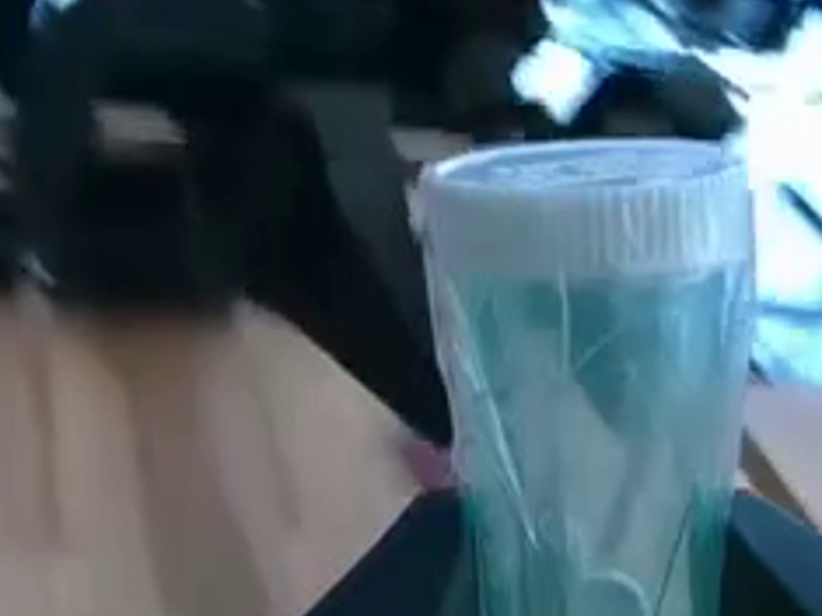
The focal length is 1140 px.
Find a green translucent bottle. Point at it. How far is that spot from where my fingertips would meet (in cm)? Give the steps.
Where the fingertips would meet: pixel (601, 538), depth ≈ 10.9 cm
Green translucent bottle: pixel (582, 540), depth ≈ 9.5 cm
Ahead = object depth - fingertip depth = 9.5 - 10.9 = -1.4 cm
Right of the fingertips ≈ -0.3 cm
Down from the fingertips ≈ -0.2 cm
Distance = √(ahead² + right² + down²) = √((-1.4)² + (-0.3)² + (-0.2)²) = 1.4 cm
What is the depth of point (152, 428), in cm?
51.7
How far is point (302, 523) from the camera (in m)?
0.50
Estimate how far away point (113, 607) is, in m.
0.43
